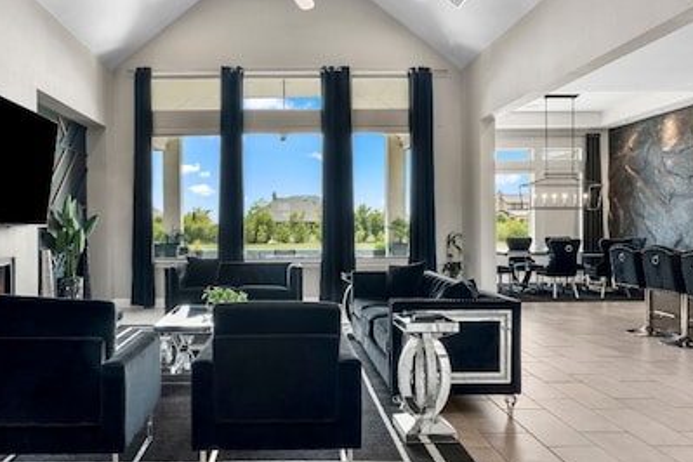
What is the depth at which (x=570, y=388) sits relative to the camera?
4841mm

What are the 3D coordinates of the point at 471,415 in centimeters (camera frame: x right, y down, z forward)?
(85, 128, 415)

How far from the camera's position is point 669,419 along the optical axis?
412 cm

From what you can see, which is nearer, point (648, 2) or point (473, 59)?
point (648, 2)

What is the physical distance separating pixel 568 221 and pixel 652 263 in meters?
6.53

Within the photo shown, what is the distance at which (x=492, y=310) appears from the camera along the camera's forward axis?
4.19m

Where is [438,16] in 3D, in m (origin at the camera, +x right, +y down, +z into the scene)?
(1.23, -2.93, 8.15)

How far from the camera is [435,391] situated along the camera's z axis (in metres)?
3.55

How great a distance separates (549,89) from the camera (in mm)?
6828

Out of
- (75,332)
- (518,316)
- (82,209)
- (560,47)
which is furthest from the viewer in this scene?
(82,209)

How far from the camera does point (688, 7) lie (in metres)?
4.35

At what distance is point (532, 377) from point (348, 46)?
5.77m

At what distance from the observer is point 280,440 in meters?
2.80

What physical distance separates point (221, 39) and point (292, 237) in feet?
10.6

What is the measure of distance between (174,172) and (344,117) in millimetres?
2817

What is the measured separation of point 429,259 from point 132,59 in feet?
17.9

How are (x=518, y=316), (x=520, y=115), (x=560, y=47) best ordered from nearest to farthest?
(x=518, y=316) → (x=560, y=47) → (x=520, y=115)

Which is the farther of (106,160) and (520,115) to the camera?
(520,115)

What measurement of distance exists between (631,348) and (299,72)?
19.0 ft

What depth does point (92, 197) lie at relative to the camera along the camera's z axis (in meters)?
8.47

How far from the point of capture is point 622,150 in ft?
41.8

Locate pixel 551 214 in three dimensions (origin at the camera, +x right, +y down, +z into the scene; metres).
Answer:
(4.39, -0.36, 13.24)
